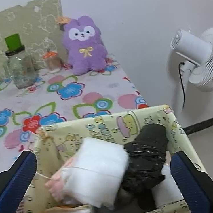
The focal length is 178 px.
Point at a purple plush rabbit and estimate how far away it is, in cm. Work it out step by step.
Position in the image: (86, 45)
Edge pixels: (65, 50), (102, 40)
Apparent size = sqrt((102 - 65)**2 + (50 - 40)**2) = 38 px
True size ~ 13.0 cm
Depth = focal length * true size / apparent size = 178 * 13.0 / 38 = 60.9 cm
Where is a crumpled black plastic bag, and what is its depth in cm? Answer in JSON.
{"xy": [145, 160], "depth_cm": 19.5}
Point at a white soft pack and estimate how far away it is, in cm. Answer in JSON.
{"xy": [99, 166], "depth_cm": 20.3}
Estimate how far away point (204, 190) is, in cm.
6.7
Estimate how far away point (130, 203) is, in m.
0.222
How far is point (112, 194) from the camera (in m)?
0.181
